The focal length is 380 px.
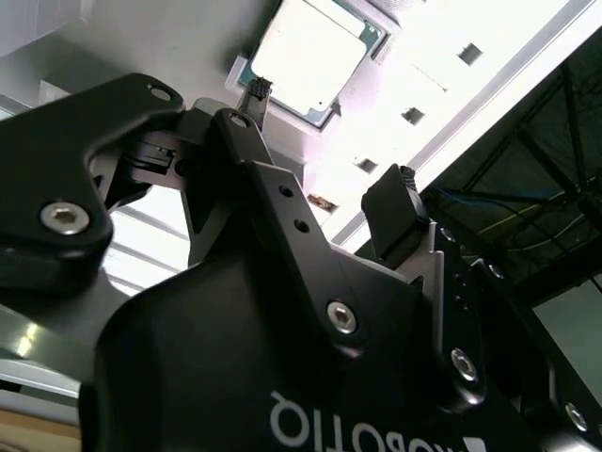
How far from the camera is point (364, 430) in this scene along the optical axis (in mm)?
63

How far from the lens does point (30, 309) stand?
57 mm

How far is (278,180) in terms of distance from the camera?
0.094m

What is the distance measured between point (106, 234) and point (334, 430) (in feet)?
0.164

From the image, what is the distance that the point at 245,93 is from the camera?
0.465 feet

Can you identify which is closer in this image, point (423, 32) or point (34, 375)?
point (423, 32)

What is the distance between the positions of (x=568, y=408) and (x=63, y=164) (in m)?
0.123

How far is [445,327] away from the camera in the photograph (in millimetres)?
83

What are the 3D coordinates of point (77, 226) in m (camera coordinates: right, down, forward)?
(-0.036, 0.000, 0.061)

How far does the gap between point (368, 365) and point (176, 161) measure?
0.079 m

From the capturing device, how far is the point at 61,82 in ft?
0.628

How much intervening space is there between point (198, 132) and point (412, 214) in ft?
0.260

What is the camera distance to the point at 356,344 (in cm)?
6.7

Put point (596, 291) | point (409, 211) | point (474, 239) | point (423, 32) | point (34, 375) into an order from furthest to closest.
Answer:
point (474, 239), point (596, 291), point (34, 375), point (423, 32), point (409, 211)

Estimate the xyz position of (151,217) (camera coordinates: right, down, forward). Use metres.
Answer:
(-0.104, -0.005, 0.265)

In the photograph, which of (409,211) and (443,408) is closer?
(443,408)

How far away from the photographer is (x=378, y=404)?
2.69 inches

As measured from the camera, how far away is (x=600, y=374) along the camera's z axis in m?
1.005

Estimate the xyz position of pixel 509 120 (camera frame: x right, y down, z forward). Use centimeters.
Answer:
(60.2, -29.9, 105.7)

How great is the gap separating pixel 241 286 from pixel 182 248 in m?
0.223

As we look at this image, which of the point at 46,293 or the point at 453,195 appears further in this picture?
the point at 453,195

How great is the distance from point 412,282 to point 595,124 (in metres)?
1.330

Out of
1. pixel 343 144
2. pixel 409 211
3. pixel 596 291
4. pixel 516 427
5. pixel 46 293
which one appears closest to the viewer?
pixel 46 293
